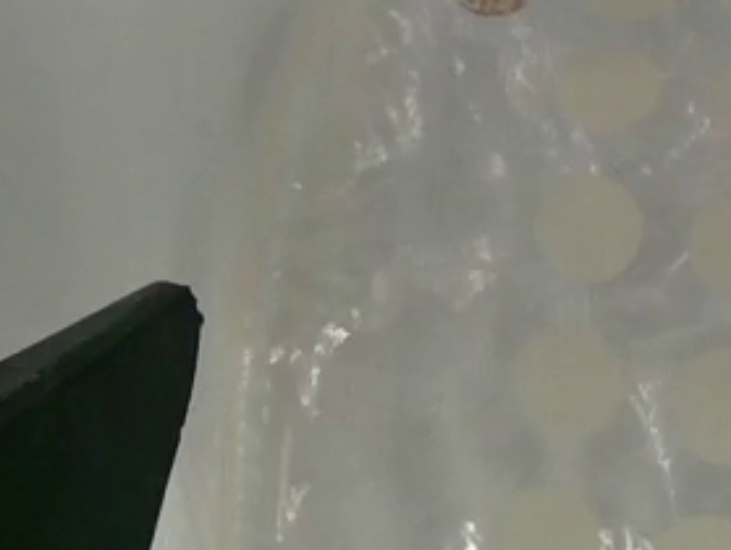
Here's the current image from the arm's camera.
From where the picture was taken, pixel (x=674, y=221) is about 37.2 cm away.
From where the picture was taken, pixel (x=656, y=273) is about 37.1 cm away.
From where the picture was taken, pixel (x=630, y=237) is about 37.1 cm away.
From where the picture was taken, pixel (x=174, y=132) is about 36.5 cm away.
